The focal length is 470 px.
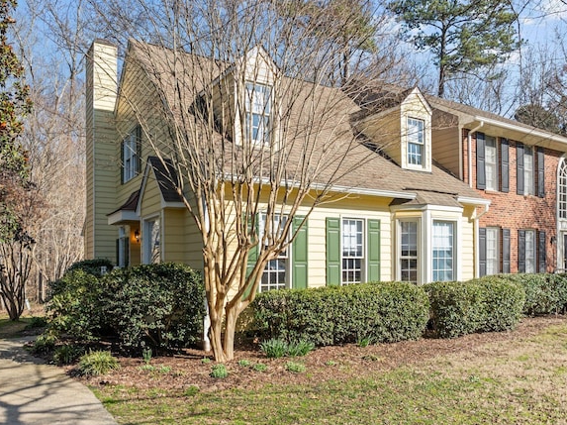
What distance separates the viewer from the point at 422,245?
37.3 ft

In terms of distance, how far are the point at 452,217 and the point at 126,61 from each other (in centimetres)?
840

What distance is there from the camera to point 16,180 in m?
8.72

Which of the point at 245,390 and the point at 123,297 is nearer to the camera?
the point at 245,390

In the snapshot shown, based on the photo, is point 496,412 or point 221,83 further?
point 221,83

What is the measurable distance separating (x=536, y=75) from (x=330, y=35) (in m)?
14.2

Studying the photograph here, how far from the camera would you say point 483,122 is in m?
13.4

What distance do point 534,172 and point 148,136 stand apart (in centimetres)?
1332

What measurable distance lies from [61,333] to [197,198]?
10.1ft

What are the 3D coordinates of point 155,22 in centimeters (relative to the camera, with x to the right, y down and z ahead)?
(-199, -296, 718)

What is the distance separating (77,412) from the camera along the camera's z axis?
5.08m

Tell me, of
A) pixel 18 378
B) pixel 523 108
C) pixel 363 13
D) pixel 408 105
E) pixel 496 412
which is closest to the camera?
pixel 496 412

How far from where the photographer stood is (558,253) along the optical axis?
16413 mm

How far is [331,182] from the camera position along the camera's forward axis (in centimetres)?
790

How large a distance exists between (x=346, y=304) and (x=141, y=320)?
3.57 metres

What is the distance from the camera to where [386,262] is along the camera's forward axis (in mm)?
11359

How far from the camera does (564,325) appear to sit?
37.0 ft

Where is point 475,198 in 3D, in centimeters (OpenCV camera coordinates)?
(521, -38, 1280)

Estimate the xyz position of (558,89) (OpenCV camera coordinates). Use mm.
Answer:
(12090, -5401, 20714)

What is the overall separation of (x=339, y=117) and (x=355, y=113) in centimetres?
203

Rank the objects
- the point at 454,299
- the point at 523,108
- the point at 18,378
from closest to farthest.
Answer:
the point at 18,378, the point at 454,299, the point at 523,108

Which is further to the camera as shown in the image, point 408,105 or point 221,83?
point 408,105

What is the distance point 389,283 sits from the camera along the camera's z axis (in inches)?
370
